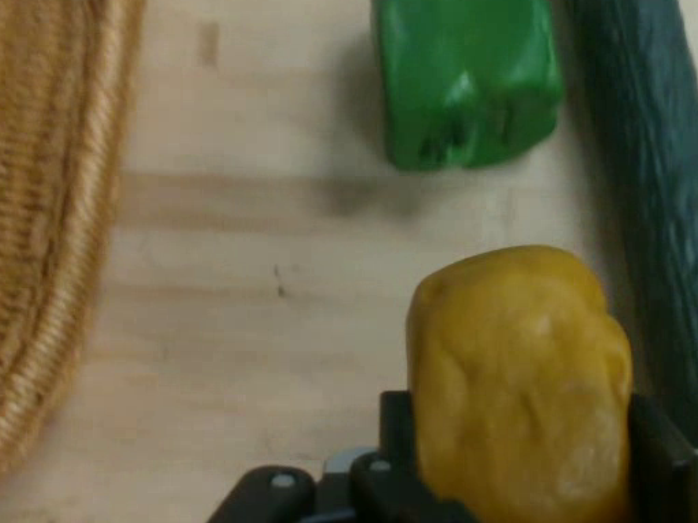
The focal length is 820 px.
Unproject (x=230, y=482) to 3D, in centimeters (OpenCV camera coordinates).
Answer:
(-4.3, 8.0, 29.7)

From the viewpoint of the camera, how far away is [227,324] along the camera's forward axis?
313 millimetres

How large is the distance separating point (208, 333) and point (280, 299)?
30 mm

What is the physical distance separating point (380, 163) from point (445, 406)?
7.13 inches

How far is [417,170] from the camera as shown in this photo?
303 mm

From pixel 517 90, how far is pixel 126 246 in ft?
0.523

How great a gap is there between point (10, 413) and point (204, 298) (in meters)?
0.077

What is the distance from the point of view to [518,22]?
0.268 metres

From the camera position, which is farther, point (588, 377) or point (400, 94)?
point (400, 94)

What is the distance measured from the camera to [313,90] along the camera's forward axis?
1.099ft

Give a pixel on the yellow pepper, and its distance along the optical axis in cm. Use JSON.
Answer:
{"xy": [521, 393], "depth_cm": 15.3}

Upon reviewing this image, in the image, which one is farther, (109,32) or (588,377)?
(109,32)

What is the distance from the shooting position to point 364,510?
0.416ft

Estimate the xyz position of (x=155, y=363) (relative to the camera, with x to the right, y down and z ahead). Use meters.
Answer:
(-0.072, 0.038, 0.311)

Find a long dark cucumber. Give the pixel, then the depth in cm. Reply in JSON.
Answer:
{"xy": [676, 219], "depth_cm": 27.1}

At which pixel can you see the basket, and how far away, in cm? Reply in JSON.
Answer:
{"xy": [23, 205], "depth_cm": 32.6}

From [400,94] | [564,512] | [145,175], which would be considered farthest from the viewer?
[145,175]

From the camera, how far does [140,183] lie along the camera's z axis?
33.1 cm

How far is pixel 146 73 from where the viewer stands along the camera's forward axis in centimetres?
34.3

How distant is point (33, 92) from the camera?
0.339 metres

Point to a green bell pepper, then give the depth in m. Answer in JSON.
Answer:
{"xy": [467, 60], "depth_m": 0.265}
